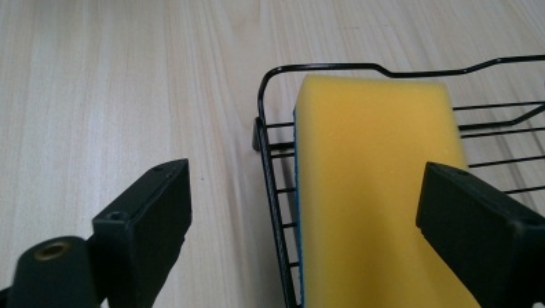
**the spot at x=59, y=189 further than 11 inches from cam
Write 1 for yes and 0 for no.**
0

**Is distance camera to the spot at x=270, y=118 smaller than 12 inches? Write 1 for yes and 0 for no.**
1

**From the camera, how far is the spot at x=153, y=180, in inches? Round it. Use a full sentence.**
From the viewpoint of this photo, the spot at x=153, y=180 is 3 inches away.

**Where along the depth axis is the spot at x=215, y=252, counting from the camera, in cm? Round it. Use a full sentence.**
The spot at x=215, y=252 has a depth from the camera of 17 centimeters.

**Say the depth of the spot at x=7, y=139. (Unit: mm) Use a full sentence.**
The spot at x=7, y=139 is at a depth of 173 millimeters.

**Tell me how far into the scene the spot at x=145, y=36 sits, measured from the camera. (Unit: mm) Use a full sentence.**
In this image, the depth of the spot at x=145, y=36 is roughly 210 millimeters.

